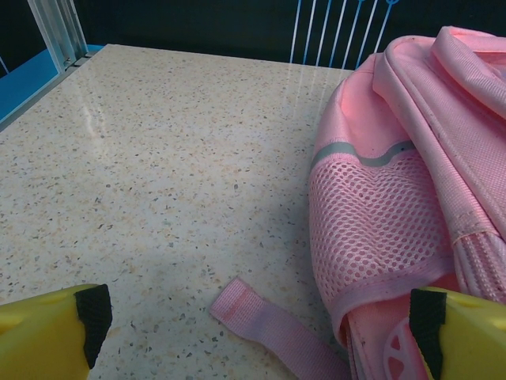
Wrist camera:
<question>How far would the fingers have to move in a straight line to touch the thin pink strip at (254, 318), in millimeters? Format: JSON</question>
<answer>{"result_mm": 88}</answer>
